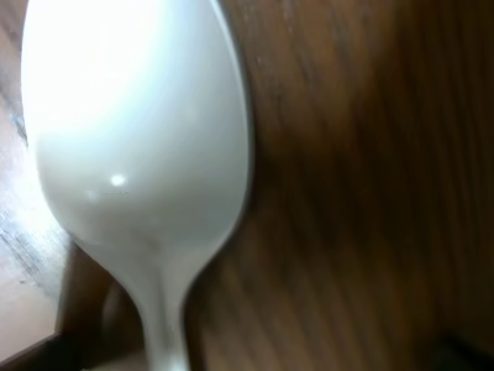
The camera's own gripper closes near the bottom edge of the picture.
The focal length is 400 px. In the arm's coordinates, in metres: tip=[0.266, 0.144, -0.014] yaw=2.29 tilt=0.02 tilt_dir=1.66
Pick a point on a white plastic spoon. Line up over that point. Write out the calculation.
White plastic spoon: at (136, 97)
Going straight down, the gripper lands at: (246, 351)
Gap right in the image ≈ -0.020 m
Gap up in the image ≈ 0.061 m
Image right, in the arm's axes = (cos(yaw), sin(yaw)) = (cos(2.29), sin(2.29)) = (-0.659, 0.752)
Image up, in the arm's axes = (-sin(yaw), cos(yaw)) = (-0.752, -0.659)
Move = gap right × image right + gap up × image up = -0.020 × (-0.659, 0.752) + 0.061 × (-0.752, -0.659) = (-0.033, -0.055) m
New position = tip + move = (0.266, 0.144) + (-0.033, -0.055) = (0.233, 0.089) m
Distance to move = √((-0.033)² + (-0.055)²) = 0.064 m
Already lined up (within 0.02 m)? 0.064 ≥ 0.02, so no
